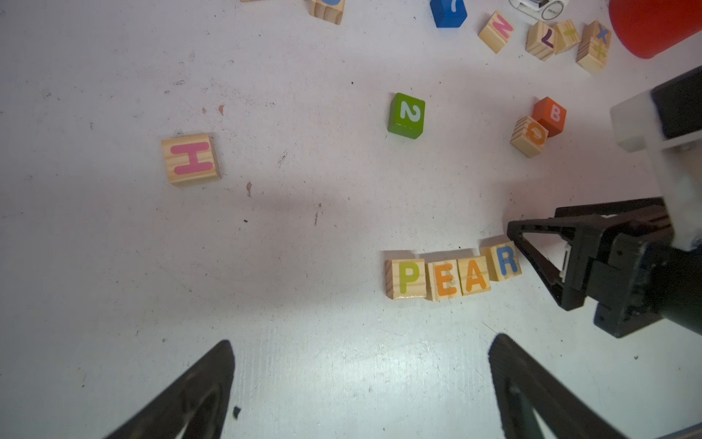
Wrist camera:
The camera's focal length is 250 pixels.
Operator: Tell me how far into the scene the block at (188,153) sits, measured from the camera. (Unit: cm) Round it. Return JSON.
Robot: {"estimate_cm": 17}
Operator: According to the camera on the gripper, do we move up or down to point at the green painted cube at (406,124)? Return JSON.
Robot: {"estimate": "up"}
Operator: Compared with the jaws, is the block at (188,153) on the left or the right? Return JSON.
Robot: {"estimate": "left"}
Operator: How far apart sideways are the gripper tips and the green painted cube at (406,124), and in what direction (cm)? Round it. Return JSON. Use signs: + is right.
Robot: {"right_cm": 5}
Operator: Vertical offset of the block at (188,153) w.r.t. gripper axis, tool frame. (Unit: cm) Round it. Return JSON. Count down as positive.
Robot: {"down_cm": -5}
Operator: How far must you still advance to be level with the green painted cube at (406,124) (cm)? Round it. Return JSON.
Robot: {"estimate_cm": 17}
